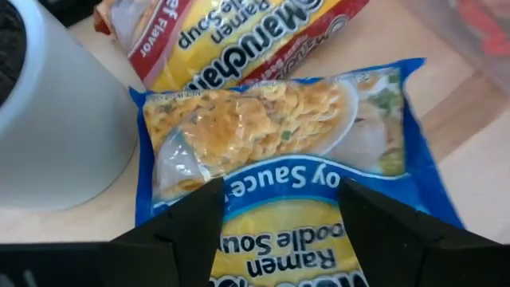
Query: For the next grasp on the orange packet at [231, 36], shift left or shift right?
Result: left
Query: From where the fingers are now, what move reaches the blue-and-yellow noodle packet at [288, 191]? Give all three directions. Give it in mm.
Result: right: 3 millimeters; down: 1 millimeter; forward: 2 millimeters
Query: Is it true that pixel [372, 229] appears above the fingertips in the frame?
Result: no
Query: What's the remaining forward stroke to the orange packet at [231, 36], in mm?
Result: approximately 61 millimeters
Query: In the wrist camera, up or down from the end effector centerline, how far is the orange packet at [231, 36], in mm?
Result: up: 64 millimeters
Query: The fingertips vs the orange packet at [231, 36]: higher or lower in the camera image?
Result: lower
